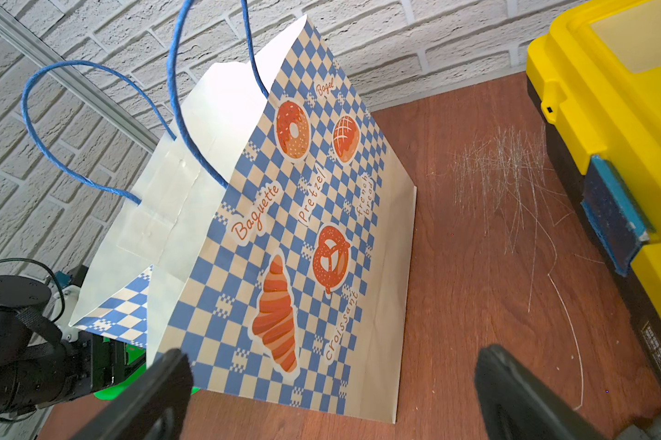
(1) Give the lateral move that would center the gripper on the yellow-and-black toolbox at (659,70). [meters] A rough figure will do.
Solution: Looks like 0.21 metres to the right.
(2) Q: how far are the fingertips from the checkered bag at (287,319)? [meters] A rough figure will do.
Solution: Looks like 0.14 metres.
